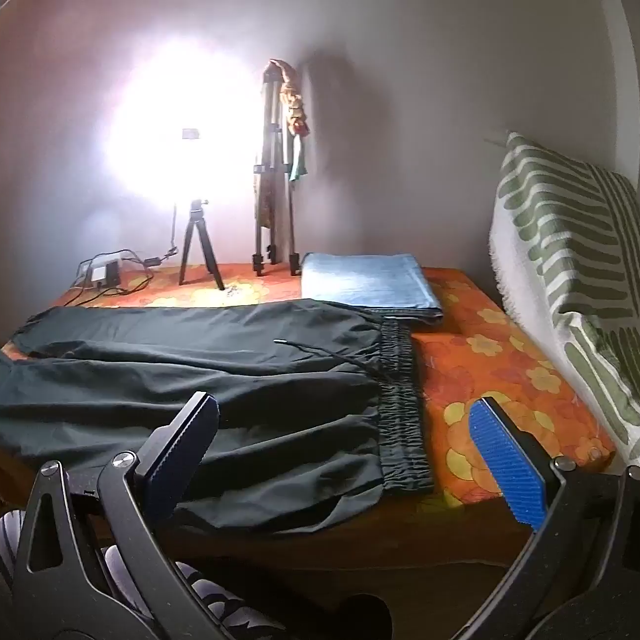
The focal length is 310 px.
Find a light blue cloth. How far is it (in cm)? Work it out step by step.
Position in the image: (390, 285)
Edges: (302, 272), (431, 289)
Size in pixels = √((431 − 302)² + (289 − 272)²) = 130 px
Physical size ≈ 26.4 cm
Distance from the camera = focal length × physical size ÷ size in pixels = 310 × 26.4 ÷ 130 = 63.0 cm
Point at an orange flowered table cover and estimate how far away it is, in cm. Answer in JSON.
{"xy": [477, 354], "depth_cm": 45.3}
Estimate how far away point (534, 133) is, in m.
0.610
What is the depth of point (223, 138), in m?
0.590
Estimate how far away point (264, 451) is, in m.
0.251
